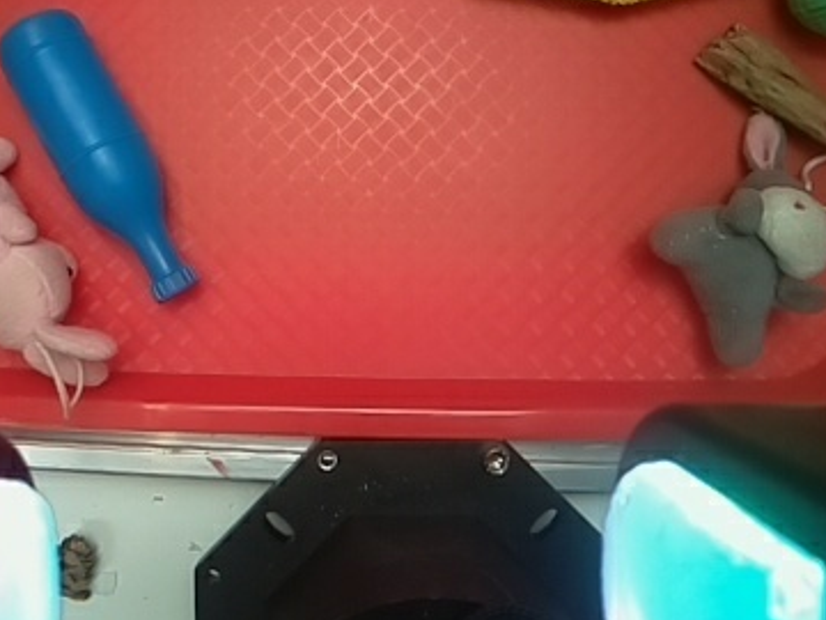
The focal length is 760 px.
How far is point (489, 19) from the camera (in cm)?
29.3
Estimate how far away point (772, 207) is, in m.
0.257
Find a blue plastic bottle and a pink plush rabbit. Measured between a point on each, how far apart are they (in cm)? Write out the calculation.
Blue plastic bottle: at (90, 150), depth ≈ 26.6 cm
Pink plush rabbit: at (1, 274), depth ≈ 26.5 cm
Difference in the image plane ≈ 5.4 cm
Depth difference = 26.6 - 26.5 = 0.1 cm
Distance = sqrt(difference in the image plane^2 + depth difference^2) = sqrt(5.4^2 + 0.1^2) = 5.4 cm
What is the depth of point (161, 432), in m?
0.283
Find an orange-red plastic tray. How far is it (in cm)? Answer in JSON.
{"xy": [365, 329], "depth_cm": 28.5}
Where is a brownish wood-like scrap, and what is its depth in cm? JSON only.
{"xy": [772, 83], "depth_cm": 27.6}
